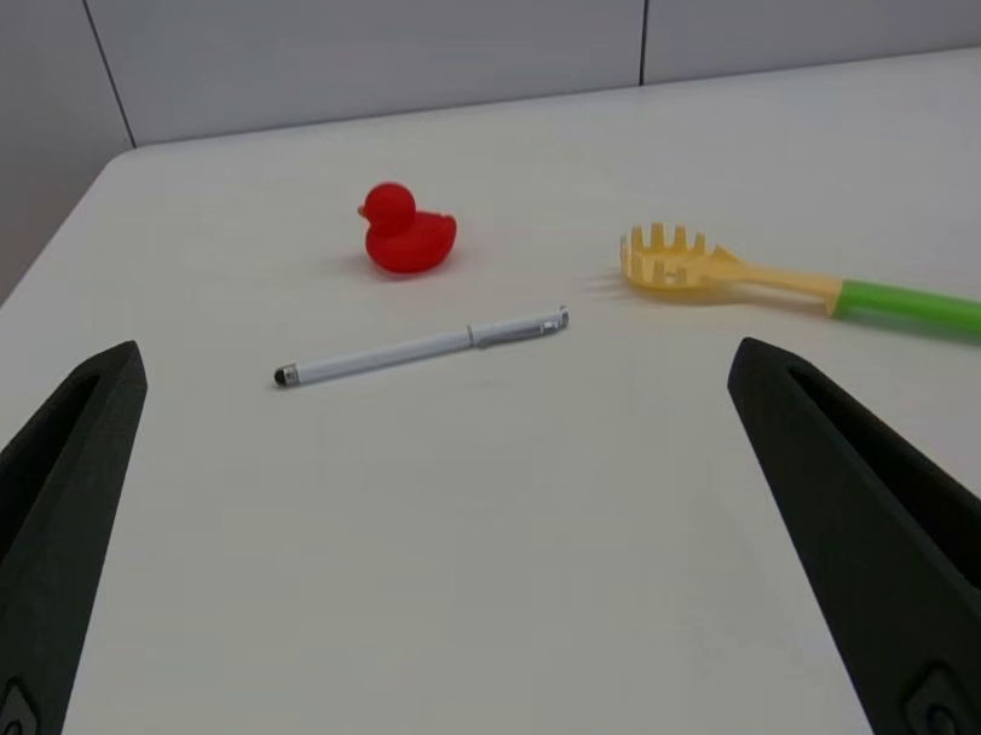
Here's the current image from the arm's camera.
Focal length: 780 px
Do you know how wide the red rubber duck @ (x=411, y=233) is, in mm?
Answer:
35 millimetres
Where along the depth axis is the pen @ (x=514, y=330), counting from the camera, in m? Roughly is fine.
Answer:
0.36 metres
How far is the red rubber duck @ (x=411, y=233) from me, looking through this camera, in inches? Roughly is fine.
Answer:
16 inches
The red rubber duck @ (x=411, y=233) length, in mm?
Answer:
51 millimetres
